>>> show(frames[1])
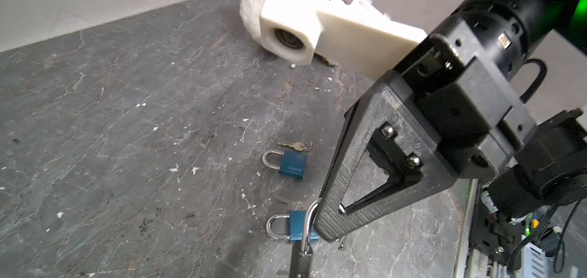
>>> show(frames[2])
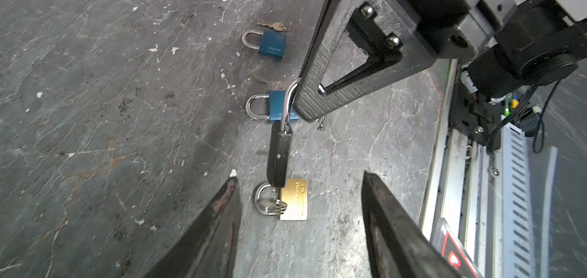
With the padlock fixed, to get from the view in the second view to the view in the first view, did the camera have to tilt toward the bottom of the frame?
no
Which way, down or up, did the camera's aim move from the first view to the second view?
down
